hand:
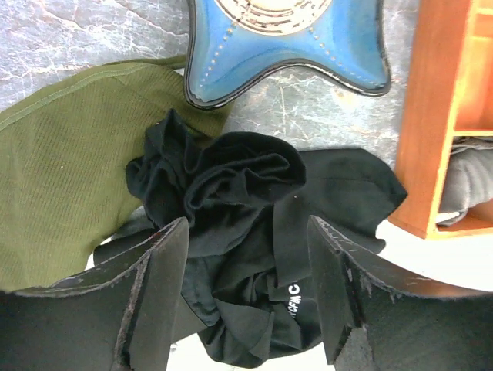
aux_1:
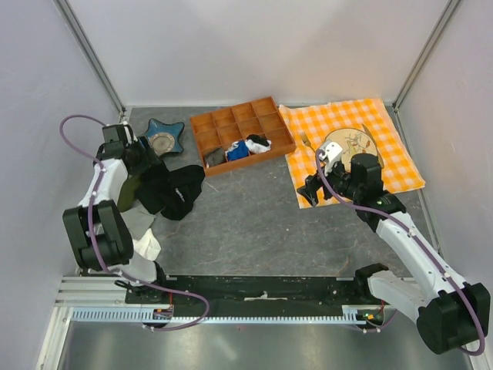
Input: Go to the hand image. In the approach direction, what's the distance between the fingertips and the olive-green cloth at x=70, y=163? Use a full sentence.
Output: In the gripper's forward direction, the gap from the tips to the olive-green cloth at x=70, y=163 measures 1.8 in.
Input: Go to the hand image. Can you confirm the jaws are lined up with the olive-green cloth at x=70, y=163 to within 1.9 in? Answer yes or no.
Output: No.
